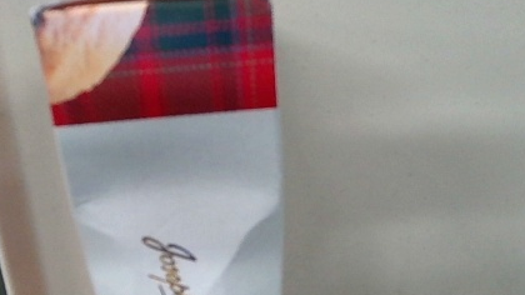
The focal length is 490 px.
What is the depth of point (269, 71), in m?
0.10
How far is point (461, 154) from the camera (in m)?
0.17
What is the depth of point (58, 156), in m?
0.16
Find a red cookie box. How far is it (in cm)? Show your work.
Position in the image: (174, 241)
Edge pixels: (84, 254), (281, 242)
Size in pixels = √((281 - 84)² + (254 - 242)²) = 197 px
Real size ≈ 4.5 cm
Distance from the camera = focal length · real size / size in pixels = 490 · 4.5 / 197 = 11.2 cm
